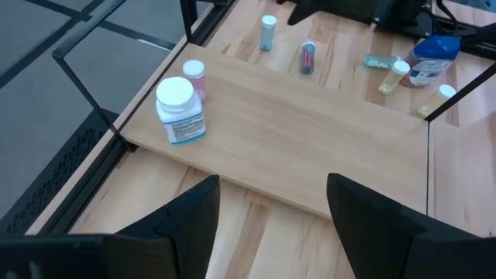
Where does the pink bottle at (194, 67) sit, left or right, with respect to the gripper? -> Left.
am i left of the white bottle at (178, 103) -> No.
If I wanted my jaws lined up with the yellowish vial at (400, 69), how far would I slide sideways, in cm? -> 23.5 centimeters right.
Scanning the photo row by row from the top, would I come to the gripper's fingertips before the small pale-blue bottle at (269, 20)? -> No.
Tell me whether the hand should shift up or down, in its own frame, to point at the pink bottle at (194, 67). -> Up.
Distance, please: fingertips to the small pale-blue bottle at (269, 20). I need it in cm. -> Around 41.0 centimeters.
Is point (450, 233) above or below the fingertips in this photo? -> Below.
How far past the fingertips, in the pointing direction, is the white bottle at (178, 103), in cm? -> Around 16.0 centimeters.
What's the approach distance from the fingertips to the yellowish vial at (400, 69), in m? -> Around 0.330 meters.
